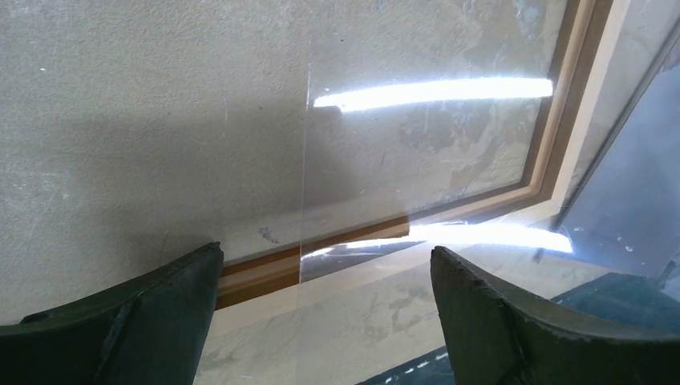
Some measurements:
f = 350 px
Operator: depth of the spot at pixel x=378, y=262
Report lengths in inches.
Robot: 7.8
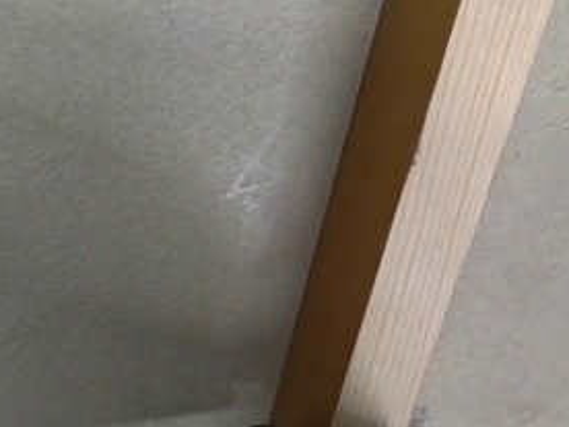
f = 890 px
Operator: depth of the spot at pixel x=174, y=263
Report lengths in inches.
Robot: 5.5
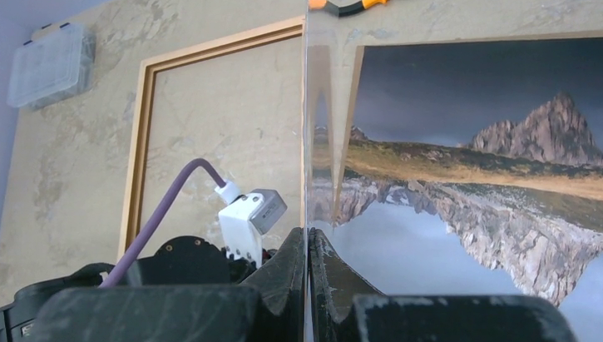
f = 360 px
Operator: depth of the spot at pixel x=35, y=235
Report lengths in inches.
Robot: 27.9
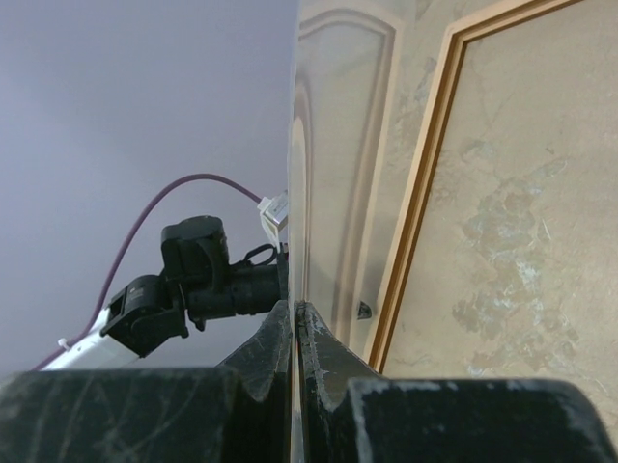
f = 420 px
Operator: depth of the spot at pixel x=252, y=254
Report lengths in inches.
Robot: 21.7
